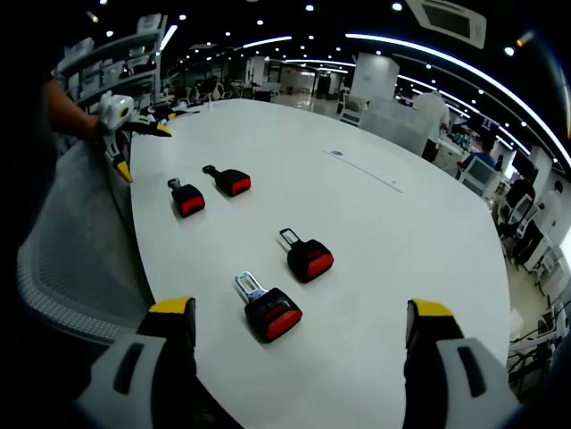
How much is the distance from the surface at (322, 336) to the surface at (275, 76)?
672.0 cm
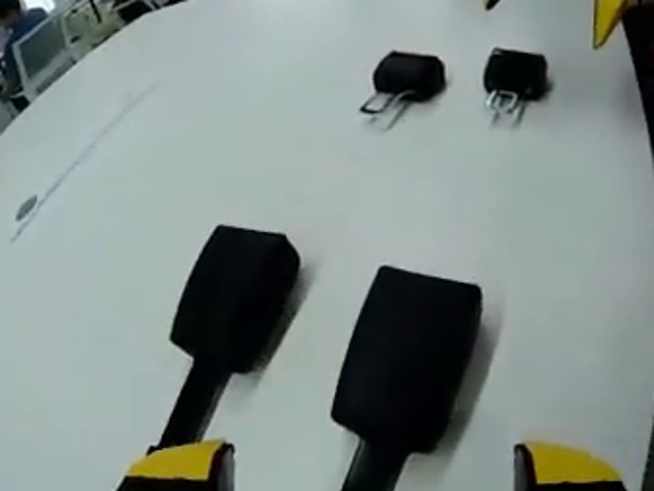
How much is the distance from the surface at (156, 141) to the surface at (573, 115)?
38.0 cm
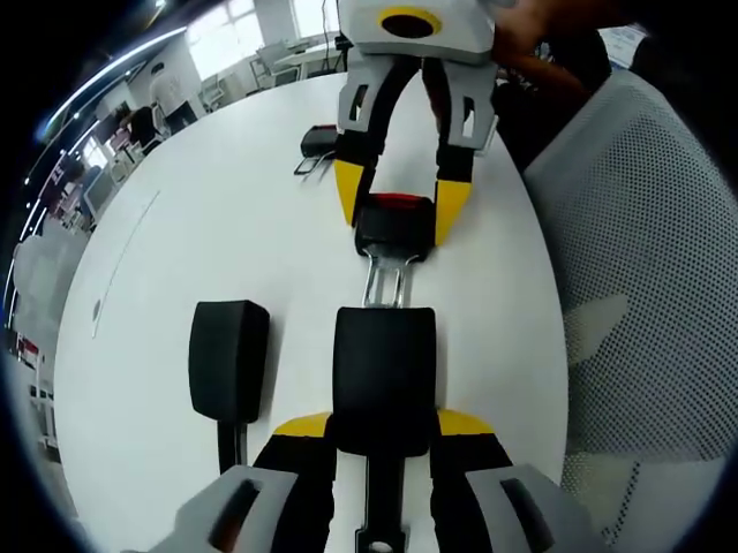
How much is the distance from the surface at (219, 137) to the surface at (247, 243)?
33.2 cm
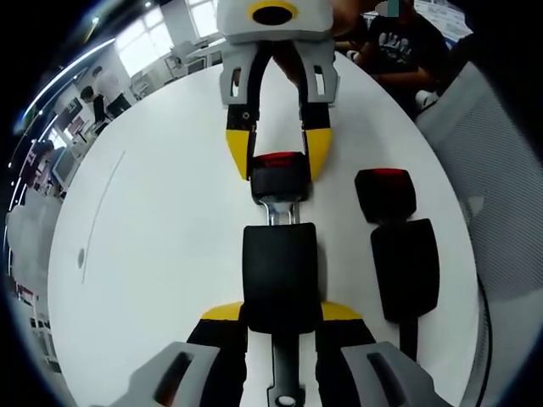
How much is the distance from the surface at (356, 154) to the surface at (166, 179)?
23.5 cm
